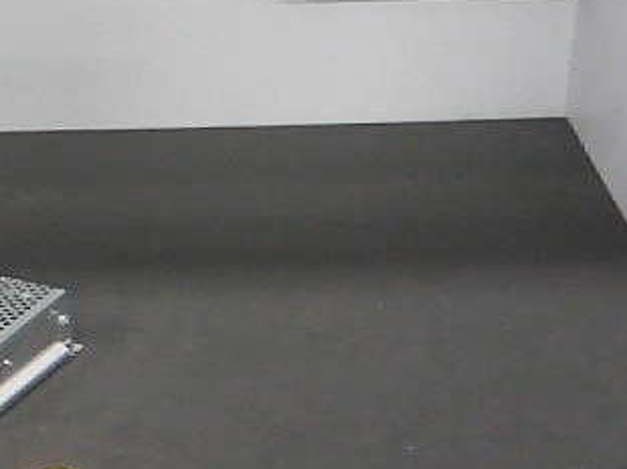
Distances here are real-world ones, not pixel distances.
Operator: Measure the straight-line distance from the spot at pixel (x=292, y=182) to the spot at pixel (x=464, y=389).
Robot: About 31.8cm
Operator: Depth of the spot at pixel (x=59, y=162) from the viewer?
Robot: About 88.7cm
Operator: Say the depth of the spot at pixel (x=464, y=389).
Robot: About 55.8cm
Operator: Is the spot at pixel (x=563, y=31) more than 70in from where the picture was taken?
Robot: No
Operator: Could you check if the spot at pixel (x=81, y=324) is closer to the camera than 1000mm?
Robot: Yes
